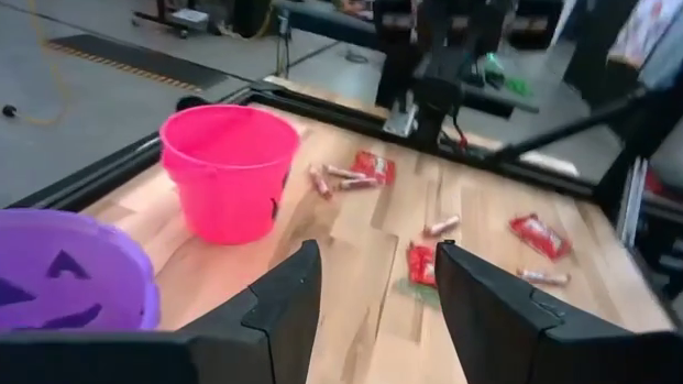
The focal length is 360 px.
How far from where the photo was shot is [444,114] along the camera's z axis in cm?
68.0

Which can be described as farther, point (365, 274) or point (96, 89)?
point (96, 89)

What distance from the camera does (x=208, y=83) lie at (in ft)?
9.830

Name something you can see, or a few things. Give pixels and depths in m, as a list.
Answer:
- purple bucket [64, 284]: 0.244 m

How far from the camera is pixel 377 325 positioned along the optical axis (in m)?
0.359

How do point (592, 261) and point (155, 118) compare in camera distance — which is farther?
point (155, 118)

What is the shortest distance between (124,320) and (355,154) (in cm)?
46.7

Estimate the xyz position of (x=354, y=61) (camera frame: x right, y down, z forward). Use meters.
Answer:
(0.156, -1.542, 4.205)

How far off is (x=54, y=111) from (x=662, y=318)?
2.868m

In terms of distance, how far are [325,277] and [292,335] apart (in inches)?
13.12

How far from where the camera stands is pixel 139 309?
224 millimetres

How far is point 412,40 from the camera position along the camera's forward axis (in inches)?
15.82

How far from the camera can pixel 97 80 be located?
8.665ft

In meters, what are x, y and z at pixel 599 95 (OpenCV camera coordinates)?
(3.205, -1.201, 4.331)

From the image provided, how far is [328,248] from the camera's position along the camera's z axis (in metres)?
0.438

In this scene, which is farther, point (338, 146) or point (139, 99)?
point (139, 99)

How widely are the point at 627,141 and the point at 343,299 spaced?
57.9cm

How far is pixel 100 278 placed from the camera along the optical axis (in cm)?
24.0
